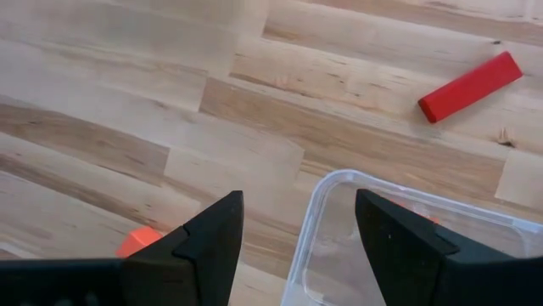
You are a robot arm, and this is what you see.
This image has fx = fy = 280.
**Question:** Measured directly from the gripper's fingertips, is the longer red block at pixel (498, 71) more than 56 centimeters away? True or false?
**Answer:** False.

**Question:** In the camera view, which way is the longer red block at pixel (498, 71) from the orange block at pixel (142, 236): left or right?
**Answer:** Right.

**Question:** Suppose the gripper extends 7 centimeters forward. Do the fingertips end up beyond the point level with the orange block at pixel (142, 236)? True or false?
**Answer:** False.

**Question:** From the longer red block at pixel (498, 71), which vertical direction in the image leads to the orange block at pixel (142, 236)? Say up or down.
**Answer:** Down.

